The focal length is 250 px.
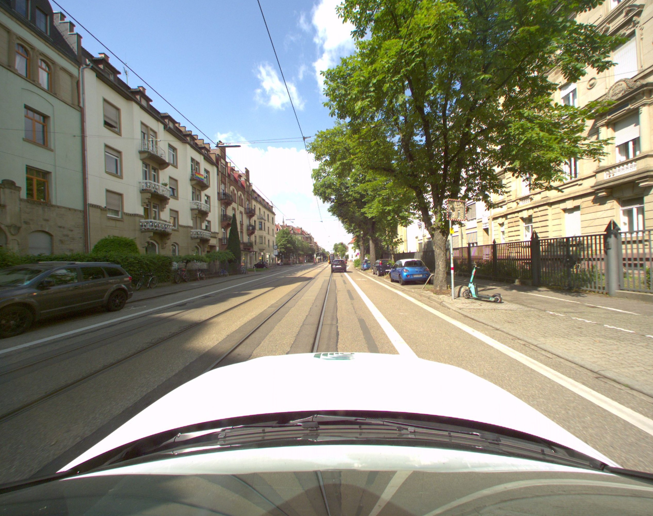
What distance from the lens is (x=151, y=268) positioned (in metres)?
15.7

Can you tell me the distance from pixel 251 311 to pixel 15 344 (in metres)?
4.76

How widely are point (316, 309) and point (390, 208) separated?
12.1m

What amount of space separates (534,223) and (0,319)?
83.5 feet

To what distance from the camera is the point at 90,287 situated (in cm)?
790

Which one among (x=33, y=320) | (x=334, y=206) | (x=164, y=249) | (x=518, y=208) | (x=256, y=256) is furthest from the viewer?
(x=256, y=256)

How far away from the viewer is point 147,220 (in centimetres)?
2239

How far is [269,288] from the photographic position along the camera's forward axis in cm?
1402

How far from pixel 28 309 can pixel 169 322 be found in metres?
3.33

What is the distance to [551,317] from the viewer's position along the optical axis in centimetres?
591

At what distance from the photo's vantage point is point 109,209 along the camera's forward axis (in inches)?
811

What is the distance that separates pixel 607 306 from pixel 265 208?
63851 millimetres

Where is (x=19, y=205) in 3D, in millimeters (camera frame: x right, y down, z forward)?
(-15148, -2570, 12640)

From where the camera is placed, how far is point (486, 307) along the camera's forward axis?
7.36 meters

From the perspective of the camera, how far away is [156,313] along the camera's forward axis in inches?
315

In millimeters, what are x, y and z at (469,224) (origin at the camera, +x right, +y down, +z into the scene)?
(15504, -3590, 26777)

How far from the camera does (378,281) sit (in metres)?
17.2

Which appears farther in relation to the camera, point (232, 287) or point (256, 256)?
point (256, 256)

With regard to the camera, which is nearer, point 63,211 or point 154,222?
point 63,211

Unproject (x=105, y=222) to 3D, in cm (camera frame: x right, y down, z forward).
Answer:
(-1696, -271, 1954)

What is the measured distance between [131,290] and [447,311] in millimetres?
11030

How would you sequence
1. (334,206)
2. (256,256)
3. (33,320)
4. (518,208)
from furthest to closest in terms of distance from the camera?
(256,256)
(334,206)
(518,208)
(33,320)

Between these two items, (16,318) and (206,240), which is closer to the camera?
(16,318)
